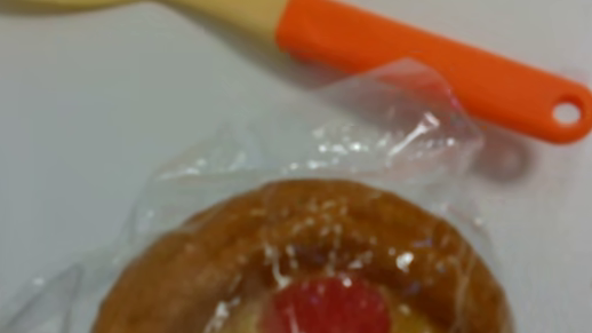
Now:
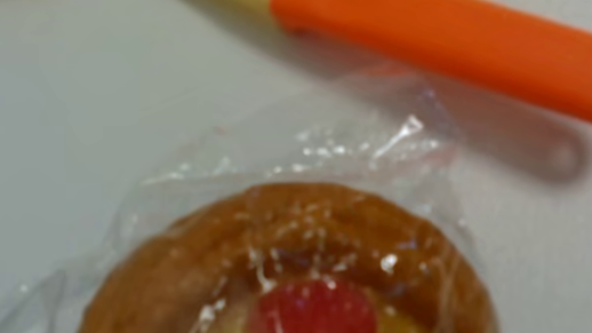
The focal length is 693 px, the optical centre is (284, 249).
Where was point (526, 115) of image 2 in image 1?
[481, 127]
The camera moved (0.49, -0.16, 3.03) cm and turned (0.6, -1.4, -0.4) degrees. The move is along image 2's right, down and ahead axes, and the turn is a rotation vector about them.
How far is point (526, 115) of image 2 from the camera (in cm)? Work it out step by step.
In image 1: (481, 127)
Lens distortion: small
Corrected for the turn = (481, 127) rotated by (-0.6, 1.4, 0.4) degrees = (500, 135)
Shift in x = 500 - 526 = -26 px
Pixels from centre = 500 - 284 = 216 px
Depth = (focal length · move right - pixels from centre · move ahead) / shift = (693 · 0.49 - 216 · 3.03) / (-26) = (339.57 - 654.48) / (-26) = -314.91 / (-26) = 12.1 cm
